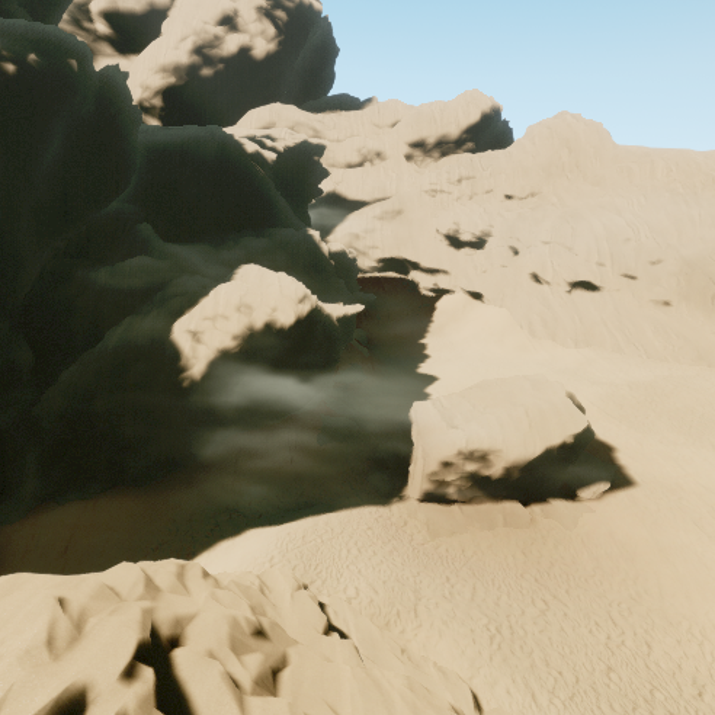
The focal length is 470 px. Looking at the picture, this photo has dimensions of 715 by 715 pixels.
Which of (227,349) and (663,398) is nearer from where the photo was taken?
(227,349)

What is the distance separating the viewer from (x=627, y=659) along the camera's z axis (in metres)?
17.6

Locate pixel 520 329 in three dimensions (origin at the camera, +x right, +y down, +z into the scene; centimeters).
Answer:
(1601, -301, 4684)

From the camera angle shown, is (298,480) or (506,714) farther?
(298,480)

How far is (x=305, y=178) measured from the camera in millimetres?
53979

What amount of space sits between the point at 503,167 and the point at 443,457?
163ft

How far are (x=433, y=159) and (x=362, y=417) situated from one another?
5731 cm

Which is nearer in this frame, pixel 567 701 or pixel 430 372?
pixel 567 701

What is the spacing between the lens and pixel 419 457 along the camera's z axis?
87.7 feet

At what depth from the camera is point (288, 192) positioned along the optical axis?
52.8 m

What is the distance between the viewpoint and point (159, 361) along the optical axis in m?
23.6

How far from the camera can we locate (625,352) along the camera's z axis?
131 feet

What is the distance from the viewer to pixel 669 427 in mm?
29252

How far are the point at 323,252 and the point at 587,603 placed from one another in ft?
106

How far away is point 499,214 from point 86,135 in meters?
45.8

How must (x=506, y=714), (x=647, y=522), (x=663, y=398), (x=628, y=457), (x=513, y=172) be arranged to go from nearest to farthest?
1. (x=506, y=714)
2. (x=647, y=522)
3. (x=628, y=457)
4. (x=663, y=398)
5. (x=513, y=172)

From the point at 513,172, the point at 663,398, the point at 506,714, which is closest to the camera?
the point at 506,714

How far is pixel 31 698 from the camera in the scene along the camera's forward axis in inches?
201

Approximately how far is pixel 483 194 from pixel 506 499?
49092mm

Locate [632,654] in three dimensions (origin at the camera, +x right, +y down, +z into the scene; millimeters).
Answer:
(9574, 10307, 17740)

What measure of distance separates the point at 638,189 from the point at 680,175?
3.61 m

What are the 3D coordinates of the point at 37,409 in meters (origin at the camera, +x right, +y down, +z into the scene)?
(-17.51, 2.74, 24.68)

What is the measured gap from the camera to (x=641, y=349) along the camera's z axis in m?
39.9
